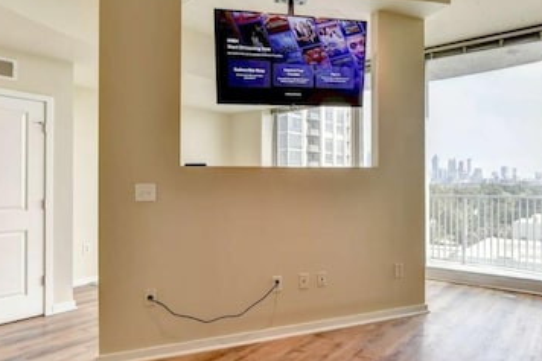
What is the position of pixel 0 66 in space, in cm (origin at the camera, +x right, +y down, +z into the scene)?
(-234, -100, 399)

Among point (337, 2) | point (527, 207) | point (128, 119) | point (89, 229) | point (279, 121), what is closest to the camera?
point (128, 119)

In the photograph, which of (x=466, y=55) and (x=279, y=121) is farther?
(x=279, y=121)

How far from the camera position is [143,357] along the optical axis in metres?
2.93

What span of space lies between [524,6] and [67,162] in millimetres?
4678

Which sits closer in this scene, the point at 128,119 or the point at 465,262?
the point at 128,119

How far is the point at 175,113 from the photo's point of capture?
3.02 metres

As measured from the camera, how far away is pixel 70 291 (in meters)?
4.39

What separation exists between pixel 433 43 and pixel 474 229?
2.27 m

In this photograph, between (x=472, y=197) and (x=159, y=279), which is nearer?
(x=159, y=279)

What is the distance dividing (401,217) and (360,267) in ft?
1.98

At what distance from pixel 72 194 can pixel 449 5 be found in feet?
13.4

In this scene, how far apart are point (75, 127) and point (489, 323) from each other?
4930 mm

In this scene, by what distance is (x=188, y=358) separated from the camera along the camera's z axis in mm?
2930

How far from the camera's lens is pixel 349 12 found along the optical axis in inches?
147

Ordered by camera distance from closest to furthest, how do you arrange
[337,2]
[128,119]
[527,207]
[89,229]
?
1. [128,119]
2. [337,2]
3. [527,207]
4. [89,229]

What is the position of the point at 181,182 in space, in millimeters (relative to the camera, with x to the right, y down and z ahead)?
(-613, 13, 3061)

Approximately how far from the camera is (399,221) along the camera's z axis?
3.66m

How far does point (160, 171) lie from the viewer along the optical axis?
3006 millimetres

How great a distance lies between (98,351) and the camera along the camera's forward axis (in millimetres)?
3048

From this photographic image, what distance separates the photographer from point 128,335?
9.59ft

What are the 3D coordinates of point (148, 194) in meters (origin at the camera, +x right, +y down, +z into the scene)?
(-0.82, 0.10, 2.98)

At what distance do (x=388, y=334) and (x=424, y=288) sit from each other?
0.73 meters
